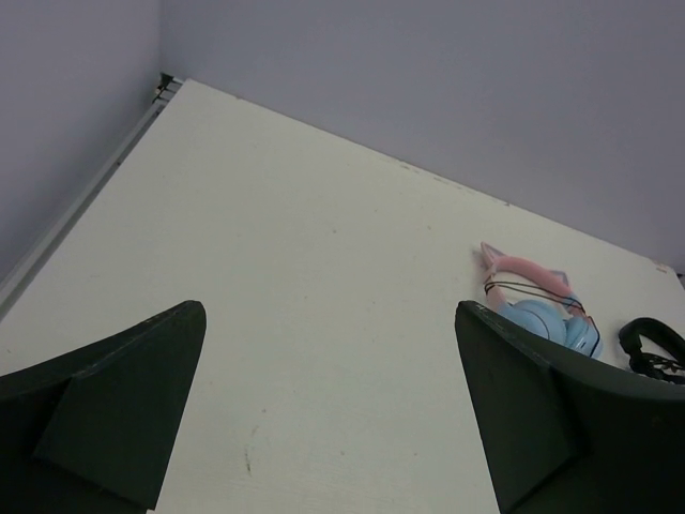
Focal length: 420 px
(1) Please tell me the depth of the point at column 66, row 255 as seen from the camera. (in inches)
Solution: 17.9
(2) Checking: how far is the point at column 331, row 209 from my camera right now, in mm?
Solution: 649
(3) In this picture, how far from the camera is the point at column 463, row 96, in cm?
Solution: 69.9
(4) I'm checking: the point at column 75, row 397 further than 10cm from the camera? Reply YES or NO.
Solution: NO
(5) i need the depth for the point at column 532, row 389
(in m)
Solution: 0.089
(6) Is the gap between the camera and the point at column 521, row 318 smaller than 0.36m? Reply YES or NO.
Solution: NO
